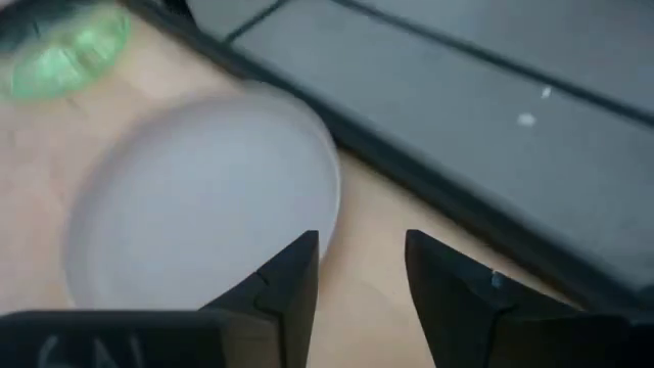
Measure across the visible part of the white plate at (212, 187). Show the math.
Actual span ≈ 20.7 cm
Edge pixels: (63, 260), (333, 145)
Span in pixels = √((333 - 63)² + (260 - 145)²) = 293 px
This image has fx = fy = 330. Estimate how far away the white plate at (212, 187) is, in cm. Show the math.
Depth = focal length × actual span / span in pixels = 330 × 20.7 / 293 = 23.3 cm
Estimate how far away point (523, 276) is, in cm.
17.7
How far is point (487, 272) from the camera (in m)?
0.074
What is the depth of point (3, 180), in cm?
28.1
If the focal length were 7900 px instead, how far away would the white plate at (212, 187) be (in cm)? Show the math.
Depth = focal length × actual span / span in pixels = 7900 × 20.7 / 293 = 558.1 cm
